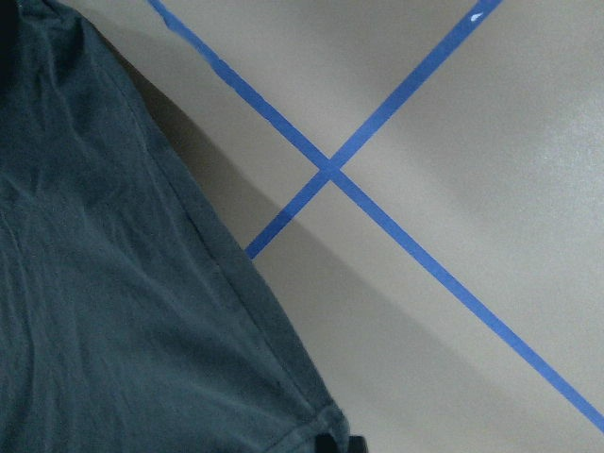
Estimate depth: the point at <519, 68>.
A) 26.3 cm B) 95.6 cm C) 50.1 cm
A) 26.3 cm
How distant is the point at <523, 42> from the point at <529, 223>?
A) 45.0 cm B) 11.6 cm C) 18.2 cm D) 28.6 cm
B) 11.6 cm
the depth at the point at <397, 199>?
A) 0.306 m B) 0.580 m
A) 0.306 m
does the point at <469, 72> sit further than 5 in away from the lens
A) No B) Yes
B) Yes
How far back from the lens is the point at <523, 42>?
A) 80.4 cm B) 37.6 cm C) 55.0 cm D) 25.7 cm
D) 25.7 cm
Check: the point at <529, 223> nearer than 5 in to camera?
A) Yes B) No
B) No
